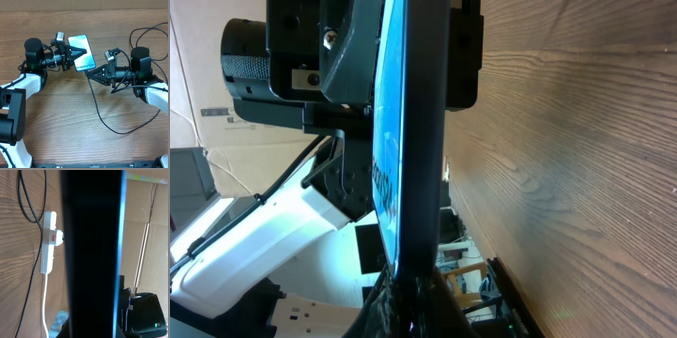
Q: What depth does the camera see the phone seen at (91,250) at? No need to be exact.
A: 52 mm
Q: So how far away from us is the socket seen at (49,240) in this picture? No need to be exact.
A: 499 mm
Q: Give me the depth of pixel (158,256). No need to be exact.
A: 890 mm
